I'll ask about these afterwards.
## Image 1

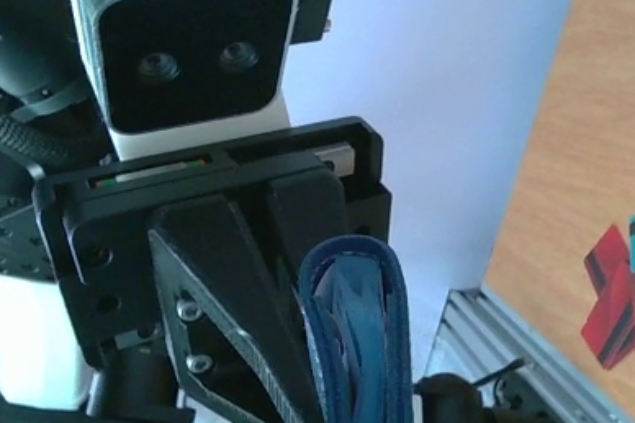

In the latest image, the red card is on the right.
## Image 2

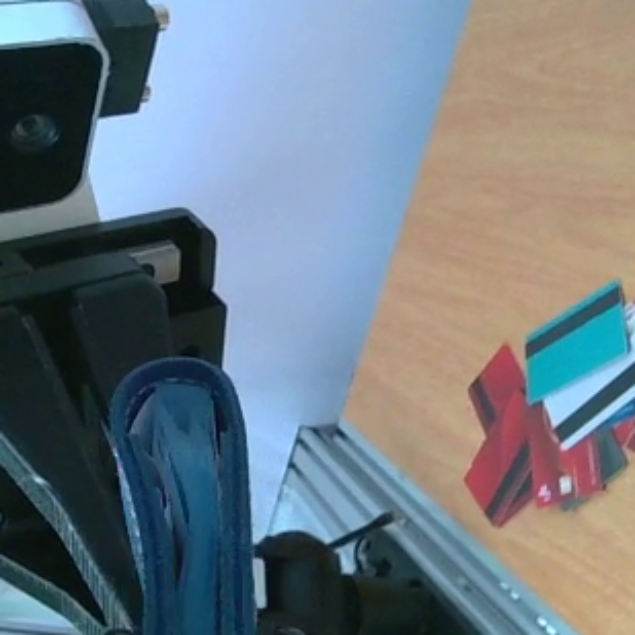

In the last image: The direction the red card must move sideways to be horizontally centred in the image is left.
